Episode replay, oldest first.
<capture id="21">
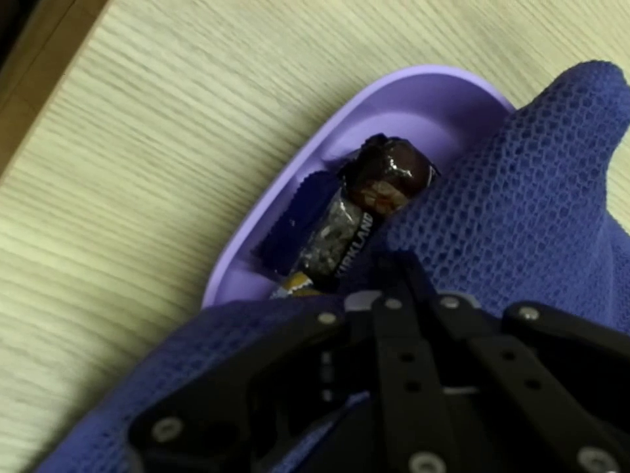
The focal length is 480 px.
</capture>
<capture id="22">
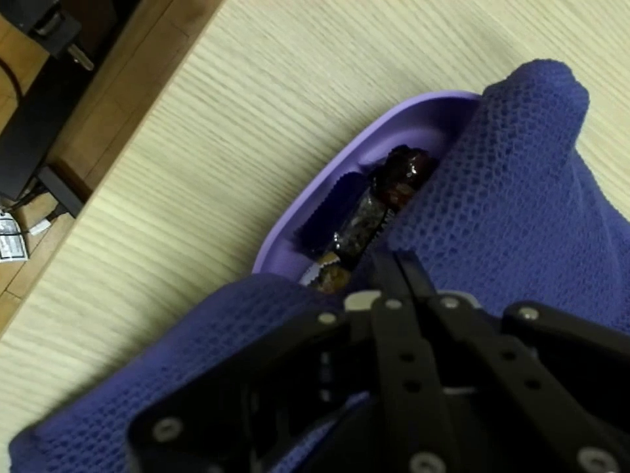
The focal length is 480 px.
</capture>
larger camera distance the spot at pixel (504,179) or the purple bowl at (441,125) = The purple bowl at (441,125)
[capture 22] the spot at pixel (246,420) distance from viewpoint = 3.6 in
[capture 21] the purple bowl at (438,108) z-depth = 8.6 in
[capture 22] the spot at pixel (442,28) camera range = 10.2 in
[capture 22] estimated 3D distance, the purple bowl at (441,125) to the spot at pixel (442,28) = 2.2 in
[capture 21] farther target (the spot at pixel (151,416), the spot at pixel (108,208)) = The spot at pixel (108,208)
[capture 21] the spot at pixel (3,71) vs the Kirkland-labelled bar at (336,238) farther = The spot at pixel (3,71)
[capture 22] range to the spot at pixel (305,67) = 9.5 in
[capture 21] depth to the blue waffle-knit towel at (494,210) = 6.7 in
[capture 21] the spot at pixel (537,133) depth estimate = 7.0 in
